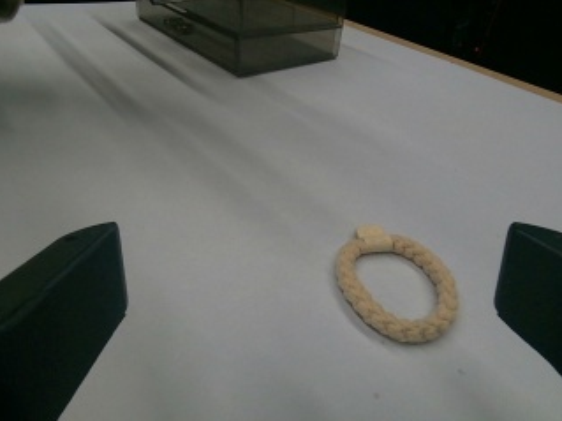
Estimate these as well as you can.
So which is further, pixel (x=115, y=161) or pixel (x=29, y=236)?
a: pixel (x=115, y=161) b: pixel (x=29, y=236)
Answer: a
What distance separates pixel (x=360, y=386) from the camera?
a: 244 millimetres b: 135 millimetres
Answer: b
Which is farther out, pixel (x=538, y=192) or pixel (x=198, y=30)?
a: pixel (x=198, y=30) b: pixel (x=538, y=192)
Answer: a
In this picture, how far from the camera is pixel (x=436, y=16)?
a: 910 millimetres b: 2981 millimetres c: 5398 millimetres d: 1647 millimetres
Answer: d
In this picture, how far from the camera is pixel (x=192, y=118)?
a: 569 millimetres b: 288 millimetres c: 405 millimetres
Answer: b
